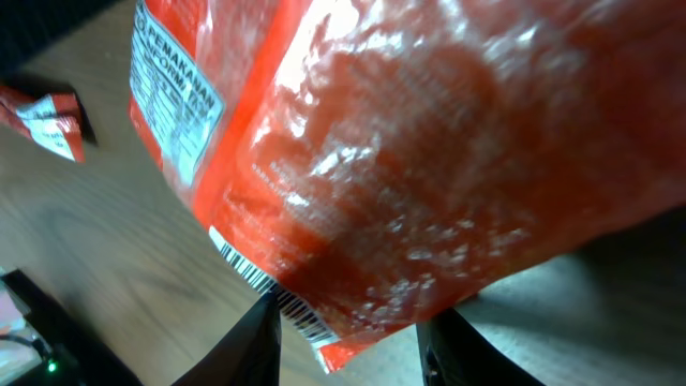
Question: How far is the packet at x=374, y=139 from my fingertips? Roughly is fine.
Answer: 0.06 metres from the fingertips.

